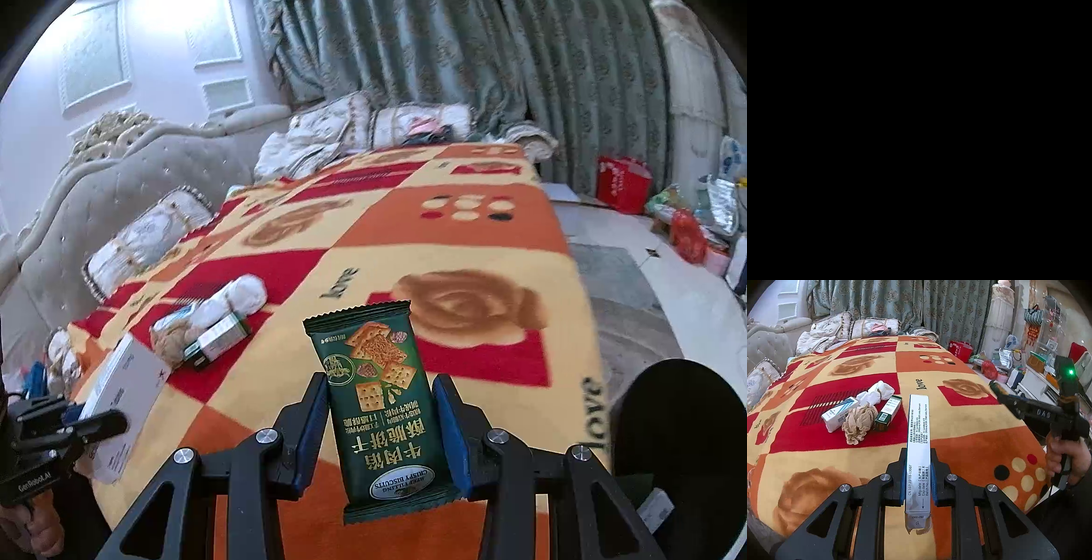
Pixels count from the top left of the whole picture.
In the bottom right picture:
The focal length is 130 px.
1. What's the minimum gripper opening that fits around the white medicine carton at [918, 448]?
1.8cm
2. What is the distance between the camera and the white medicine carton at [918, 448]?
10.1cm
